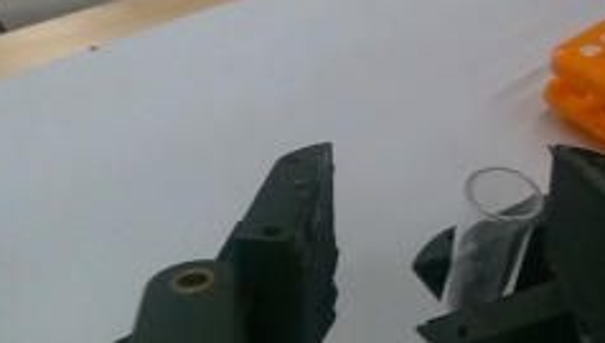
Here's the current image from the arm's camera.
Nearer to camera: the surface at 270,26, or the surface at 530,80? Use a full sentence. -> Of the two, the surface at 270,26 and the surface at 530,80, the one nearest the camera is the surface at 530,80.
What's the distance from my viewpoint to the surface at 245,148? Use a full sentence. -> From where the picture was taken, the surface at 245,148 is about 32.2 cm away.
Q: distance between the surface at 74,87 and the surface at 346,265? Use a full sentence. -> Measured point to point, the surface at 74,87 and the surface at 346,265 are 22.4 cm apart.
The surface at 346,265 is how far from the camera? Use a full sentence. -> The image puts the surface at 346,265 at a depth of 25.6 cm.
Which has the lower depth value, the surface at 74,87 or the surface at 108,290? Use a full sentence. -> Between the surface at 108,290 and the surface at 74,87, the nearer to the camera turns out to be the surface at 108,290.
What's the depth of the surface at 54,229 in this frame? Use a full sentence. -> In camera coordinates, the surface at 54,229 has a depth of 28.5 cm.
